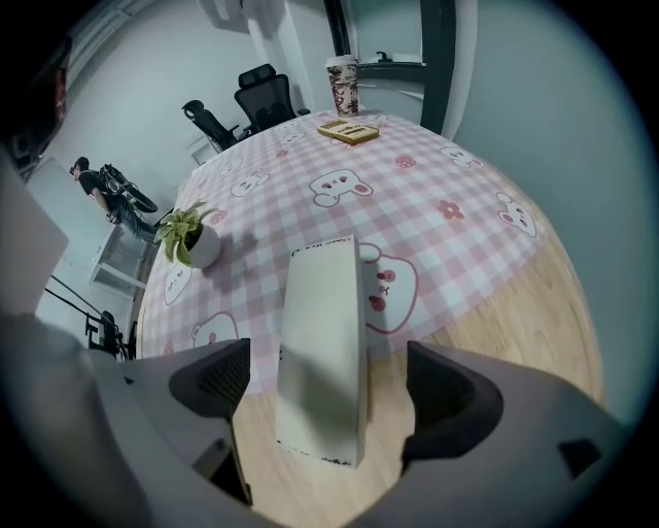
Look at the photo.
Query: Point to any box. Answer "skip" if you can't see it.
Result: (x=321, y=341)
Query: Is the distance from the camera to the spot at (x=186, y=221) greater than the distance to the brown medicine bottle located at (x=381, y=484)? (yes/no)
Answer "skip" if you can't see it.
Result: skip
